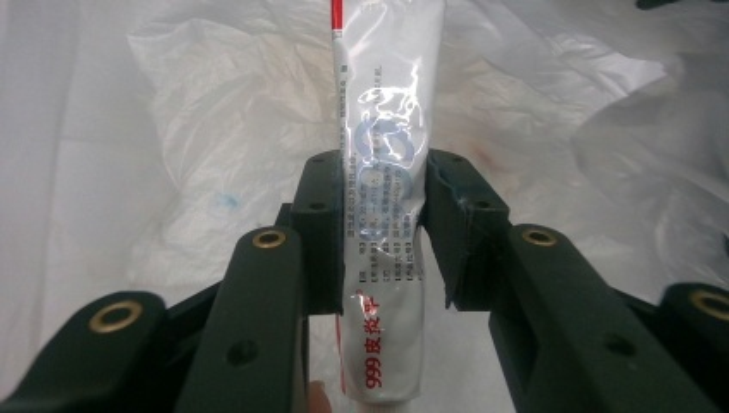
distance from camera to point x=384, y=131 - 10 centimeters
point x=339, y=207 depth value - 9 centimeters
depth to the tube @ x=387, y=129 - 9 centimeters
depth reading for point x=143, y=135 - 21 centimeters
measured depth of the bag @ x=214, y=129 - 22 centimeters
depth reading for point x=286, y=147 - 21 centimeters
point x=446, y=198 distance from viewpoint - 9 centimeters
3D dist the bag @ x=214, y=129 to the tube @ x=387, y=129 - 16 centimeters
